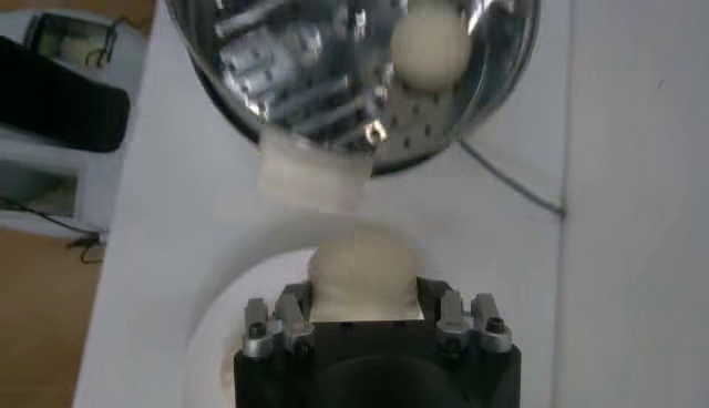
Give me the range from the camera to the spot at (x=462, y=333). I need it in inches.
5.8

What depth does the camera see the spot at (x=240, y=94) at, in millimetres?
323

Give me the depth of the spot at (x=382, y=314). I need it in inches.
8.5

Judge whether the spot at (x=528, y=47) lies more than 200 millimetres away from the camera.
Yes

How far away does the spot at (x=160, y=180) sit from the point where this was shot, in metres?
0.444

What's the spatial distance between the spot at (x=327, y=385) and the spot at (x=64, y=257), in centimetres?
129.5

